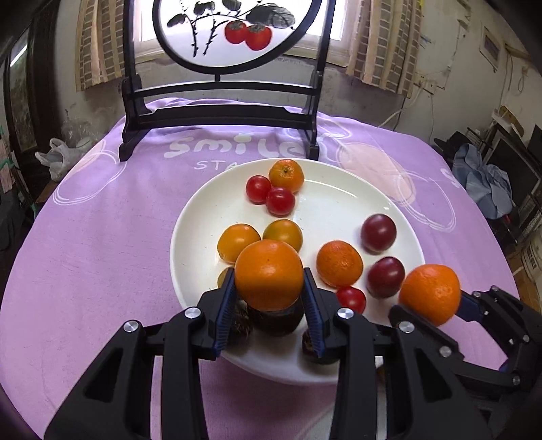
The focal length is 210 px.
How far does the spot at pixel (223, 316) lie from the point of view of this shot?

It's roughly 8.1 centimetres from the lens.

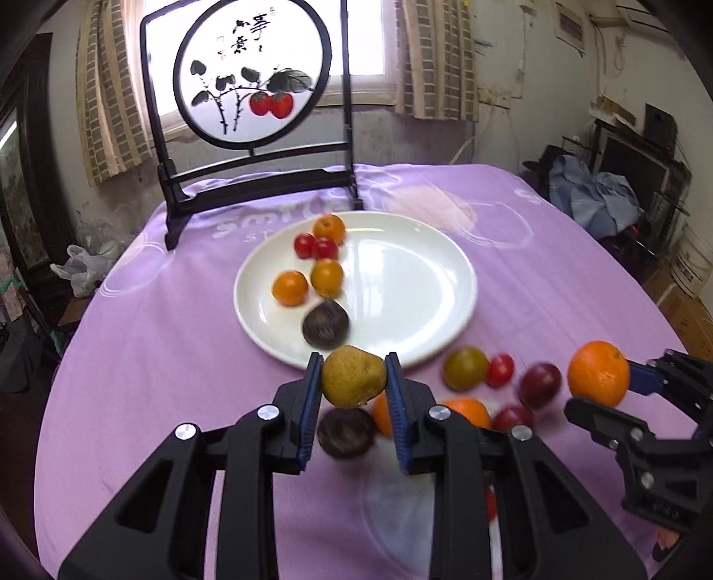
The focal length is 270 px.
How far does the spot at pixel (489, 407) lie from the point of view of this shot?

It's roughly 19.7 centimetres from the lens.

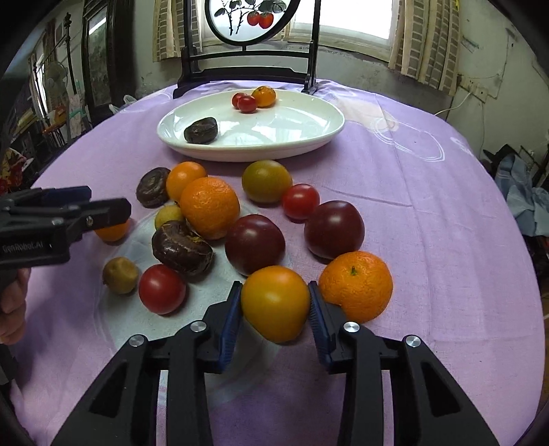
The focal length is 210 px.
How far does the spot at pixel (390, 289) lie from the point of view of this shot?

It's roughly 10.2 centimetres from the lens.

